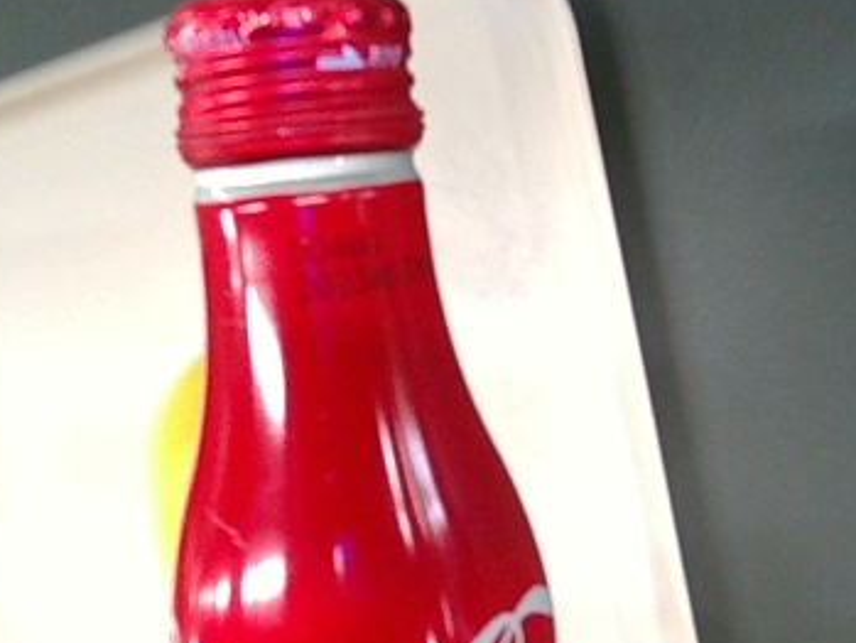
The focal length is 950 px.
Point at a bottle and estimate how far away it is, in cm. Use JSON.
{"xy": [366, 614], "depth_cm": 10.3}
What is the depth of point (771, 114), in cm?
23.4
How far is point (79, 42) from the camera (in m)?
0.282
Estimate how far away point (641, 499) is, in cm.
26.4
